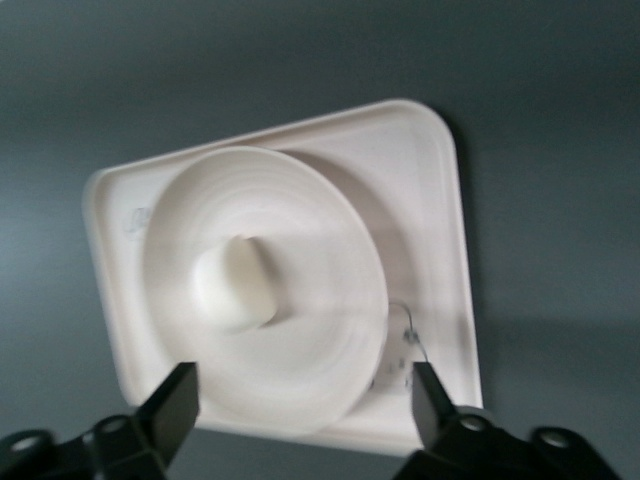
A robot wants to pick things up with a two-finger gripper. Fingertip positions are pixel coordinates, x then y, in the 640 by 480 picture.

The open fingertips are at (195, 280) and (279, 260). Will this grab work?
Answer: Yes

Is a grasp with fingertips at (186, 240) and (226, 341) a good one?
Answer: No

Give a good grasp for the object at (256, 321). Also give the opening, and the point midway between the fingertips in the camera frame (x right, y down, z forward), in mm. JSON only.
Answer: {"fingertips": [[213, 234], [254, 339]], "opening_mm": 84, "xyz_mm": [-66, 34, 288]}

